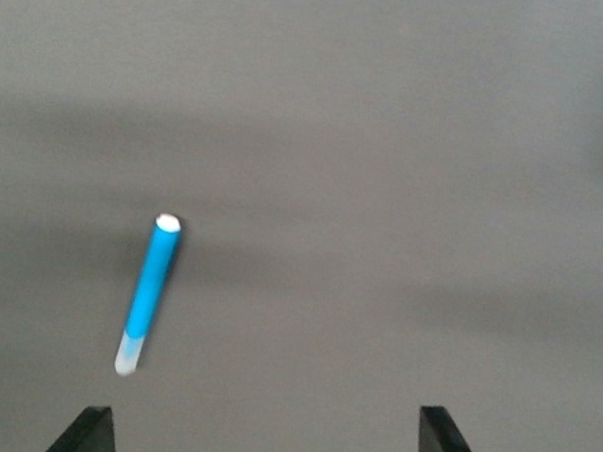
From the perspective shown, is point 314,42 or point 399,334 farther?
point 399,334

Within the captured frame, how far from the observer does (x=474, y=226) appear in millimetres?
337

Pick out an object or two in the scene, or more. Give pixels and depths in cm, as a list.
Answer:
- blue marker (150, 293): 35.2 cm

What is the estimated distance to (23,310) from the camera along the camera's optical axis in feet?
1.220

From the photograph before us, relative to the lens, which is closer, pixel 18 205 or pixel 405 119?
pixel 405 119

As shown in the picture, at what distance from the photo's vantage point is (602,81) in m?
0.303

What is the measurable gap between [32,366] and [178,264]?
0.151 m

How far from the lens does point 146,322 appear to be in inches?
14.32

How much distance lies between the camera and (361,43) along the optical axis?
0.299m

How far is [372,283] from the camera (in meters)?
0.354

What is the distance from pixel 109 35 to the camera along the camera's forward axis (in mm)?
301

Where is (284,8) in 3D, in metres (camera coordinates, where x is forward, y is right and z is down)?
(0.293, -0.010, -0.121)

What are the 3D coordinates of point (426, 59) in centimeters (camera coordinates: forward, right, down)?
(30.1, 7.1, -9.5)

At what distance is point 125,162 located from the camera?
0.329m

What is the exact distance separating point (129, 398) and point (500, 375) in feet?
0.921

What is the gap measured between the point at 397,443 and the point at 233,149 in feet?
0.857

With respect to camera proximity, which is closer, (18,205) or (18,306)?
(18,205)

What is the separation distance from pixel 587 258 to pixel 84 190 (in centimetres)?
33.3
